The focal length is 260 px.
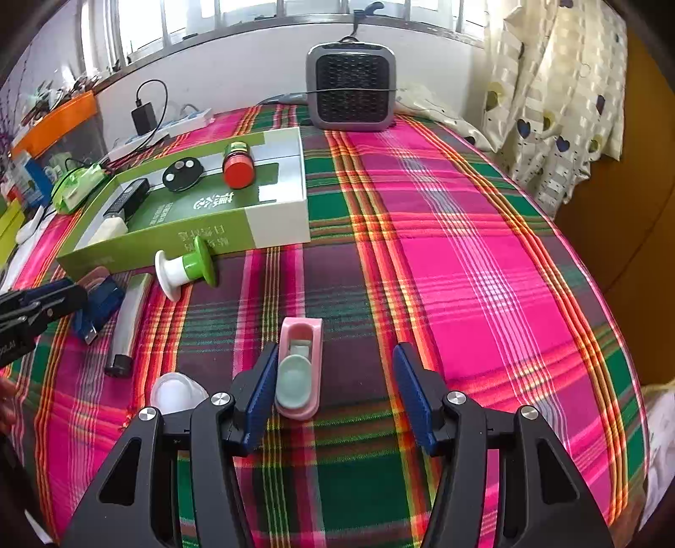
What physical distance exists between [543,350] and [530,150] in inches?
23.38

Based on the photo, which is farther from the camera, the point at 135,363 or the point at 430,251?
the point at 430,251

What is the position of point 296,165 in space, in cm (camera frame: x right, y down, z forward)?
(-4.0, -11.9, 24.1)

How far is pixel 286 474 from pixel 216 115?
24.37 inches

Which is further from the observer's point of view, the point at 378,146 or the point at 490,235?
the point at 378,146

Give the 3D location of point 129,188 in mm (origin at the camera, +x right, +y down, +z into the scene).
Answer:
(-225, -103, 202)

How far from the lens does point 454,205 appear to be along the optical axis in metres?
0.202

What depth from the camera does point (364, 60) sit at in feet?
0.749

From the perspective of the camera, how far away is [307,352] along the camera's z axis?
0.114 m

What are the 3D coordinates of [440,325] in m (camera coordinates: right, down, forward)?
(0.058, 0.023, 0.133)

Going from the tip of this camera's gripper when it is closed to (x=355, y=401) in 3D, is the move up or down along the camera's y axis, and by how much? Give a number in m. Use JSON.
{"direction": "down", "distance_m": 0.018}

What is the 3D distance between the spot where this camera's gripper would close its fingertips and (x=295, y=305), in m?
0.036

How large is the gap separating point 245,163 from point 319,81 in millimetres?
168

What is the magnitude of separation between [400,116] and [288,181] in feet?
1.006

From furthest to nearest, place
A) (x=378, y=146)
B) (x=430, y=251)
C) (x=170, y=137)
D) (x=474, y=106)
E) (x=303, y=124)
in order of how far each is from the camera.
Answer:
(x=474, y=106) > (x=170, y=137) > (x=303, y=124) > (x=378, y=146) > (x=430, y=251)

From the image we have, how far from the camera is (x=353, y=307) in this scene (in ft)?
0.465

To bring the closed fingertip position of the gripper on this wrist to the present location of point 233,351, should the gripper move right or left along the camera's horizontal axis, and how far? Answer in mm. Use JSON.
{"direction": "left", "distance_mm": 55}

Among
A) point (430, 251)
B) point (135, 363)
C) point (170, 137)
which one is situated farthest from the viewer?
point (170, 137)

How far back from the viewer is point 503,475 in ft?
0.166

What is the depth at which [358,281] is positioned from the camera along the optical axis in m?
0.153

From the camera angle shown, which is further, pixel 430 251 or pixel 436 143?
pixel 436 143

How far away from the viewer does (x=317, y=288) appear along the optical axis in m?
0.150

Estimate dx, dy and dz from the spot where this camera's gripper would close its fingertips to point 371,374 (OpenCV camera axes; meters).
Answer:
(0.016, 0.007, -0.011)

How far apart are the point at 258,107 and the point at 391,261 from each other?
0.499 meters

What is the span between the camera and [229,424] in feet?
0.219

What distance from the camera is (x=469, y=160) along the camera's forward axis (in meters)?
0.269

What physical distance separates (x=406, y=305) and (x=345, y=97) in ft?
0.910
